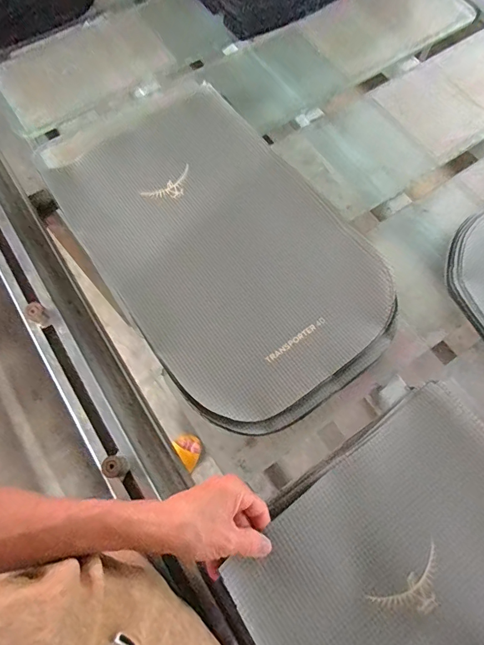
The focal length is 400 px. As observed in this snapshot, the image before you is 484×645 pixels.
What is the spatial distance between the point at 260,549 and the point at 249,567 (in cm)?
2.4

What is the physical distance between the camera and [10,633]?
7.79 inches

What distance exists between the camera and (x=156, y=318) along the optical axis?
55.4 cm

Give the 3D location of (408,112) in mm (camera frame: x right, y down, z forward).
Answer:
(293, -370, 701)

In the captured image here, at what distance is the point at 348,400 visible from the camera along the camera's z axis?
53.7cm

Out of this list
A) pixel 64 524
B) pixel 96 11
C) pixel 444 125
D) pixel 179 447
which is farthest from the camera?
pixel 179 447

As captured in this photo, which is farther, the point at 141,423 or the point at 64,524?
the point at 141,423

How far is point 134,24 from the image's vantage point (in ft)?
2.48

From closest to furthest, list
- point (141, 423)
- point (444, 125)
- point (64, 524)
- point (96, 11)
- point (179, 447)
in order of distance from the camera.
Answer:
point (64, 524) < point (141, 423) < point (444, 125) < point (96, 11) < point (179, 447)

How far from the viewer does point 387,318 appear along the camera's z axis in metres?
0.54

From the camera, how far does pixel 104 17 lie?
0.77 m

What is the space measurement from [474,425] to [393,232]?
0.999ft

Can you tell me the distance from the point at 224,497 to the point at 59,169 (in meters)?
0.55

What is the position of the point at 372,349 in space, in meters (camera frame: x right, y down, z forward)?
(0.176, 0.037, 0.535)

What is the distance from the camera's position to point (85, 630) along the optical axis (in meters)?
0.23

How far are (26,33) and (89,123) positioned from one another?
274mm

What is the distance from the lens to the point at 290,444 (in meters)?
0.52

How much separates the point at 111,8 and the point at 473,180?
2.471 ft

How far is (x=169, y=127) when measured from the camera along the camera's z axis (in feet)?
2.07

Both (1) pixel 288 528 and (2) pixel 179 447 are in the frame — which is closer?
(1) pixel 288 528

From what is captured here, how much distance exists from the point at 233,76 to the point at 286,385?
55.1 centimetres

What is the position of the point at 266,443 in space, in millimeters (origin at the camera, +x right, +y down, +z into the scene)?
(31, 158, 519)

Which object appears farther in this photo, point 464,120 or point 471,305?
point 464,120
